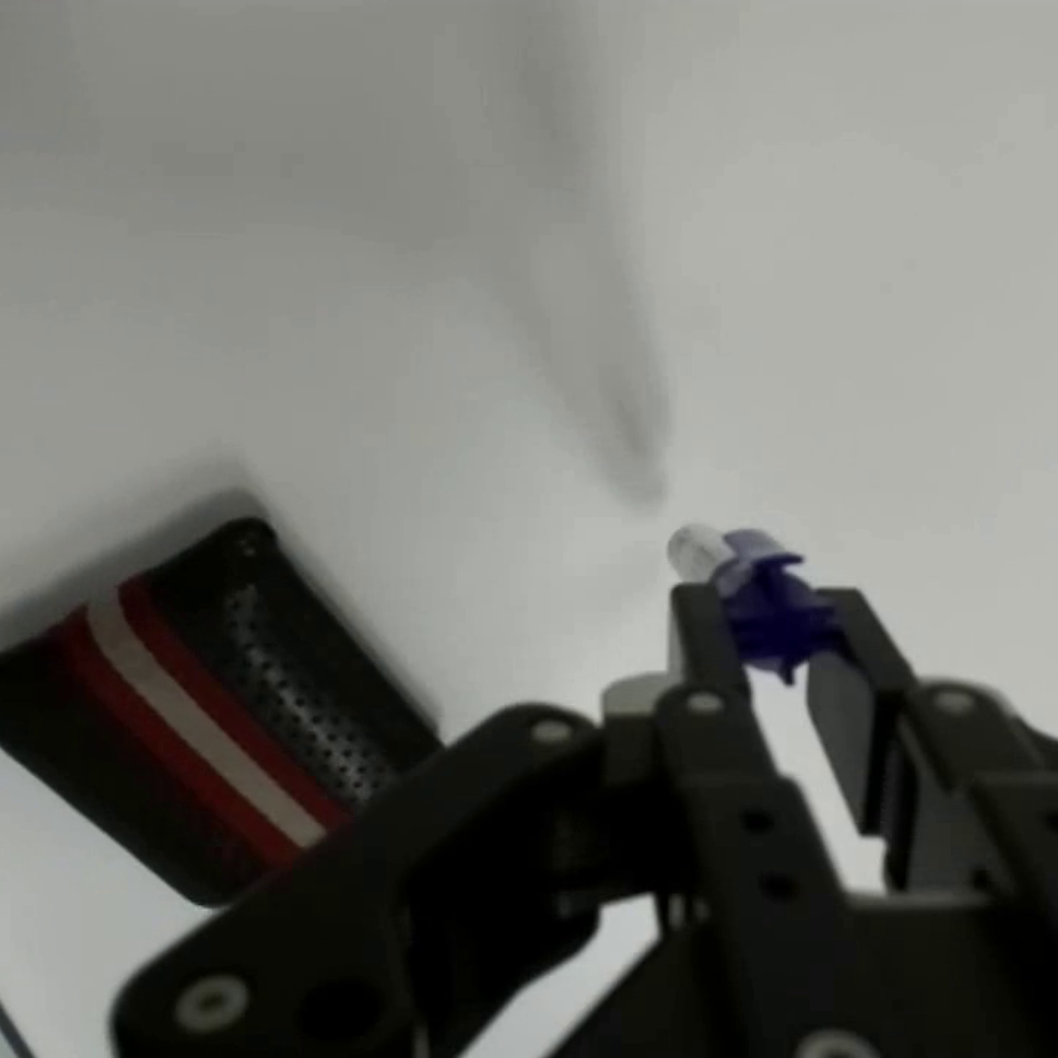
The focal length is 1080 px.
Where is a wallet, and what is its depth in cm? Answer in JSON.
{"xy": [199, 707], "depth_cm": 28.6}
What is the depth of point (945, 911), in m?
0.096
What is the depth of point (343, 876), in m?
0.097
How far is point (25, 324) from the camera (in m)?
0.251
